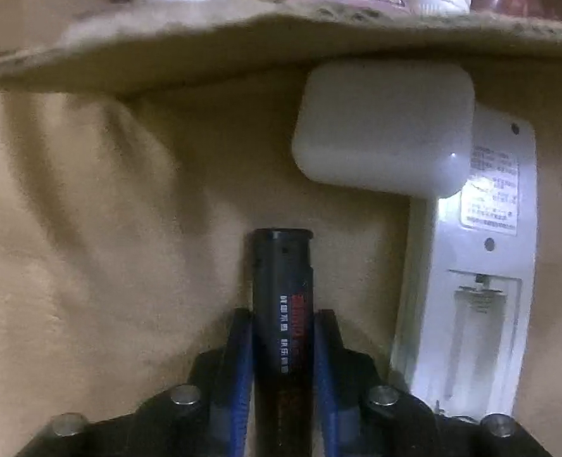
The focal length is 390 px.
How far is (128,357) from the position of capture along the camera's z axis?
4.52 inches

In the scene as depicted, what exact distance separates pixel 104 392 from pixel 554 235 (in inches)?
7.22

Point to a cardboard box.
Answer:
(288, 34)

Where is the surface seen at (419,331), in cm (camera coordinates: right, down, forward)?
(4.2, 3.1, 11.0)

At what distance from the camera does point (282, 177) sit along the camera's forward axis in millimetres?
121

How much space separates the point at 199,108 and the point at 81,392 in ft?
0.340

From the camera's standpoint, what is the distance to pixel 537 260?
13.4cm

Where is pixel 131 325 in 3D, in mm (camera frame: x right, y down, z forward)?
(-48, 31, 115)

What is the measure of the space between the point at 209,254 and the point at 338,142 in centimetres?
5.2

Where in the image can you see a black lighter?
(281, 345)

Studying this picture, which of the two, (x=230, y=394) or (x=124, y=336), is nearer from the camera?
(x=230, y=394)

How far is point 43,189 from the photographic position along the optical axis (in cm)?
11.2

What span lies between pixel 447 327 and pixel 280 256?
0.186ft

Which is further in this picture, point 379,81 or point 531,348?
point 531,348

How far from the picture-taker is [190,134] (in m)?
0.118

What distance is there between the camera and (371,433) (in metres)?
0.068

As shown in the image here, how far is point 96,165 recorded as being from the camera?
0.115 metres

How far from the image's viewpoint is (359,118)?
95 millimetres
